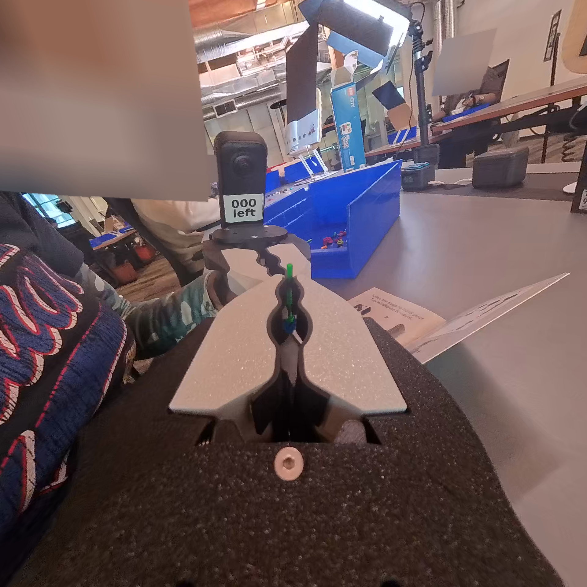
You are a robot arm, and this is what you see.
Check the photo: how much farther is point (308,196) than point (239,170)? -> ~36 cm.
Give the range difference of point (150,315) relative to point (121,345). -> ~11 cm.
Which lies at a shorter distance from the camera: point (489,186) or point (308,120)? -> Point (489,186).
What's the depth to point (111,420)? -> ~6 cm.
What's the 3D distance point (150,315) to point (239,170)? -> ~25 cm.
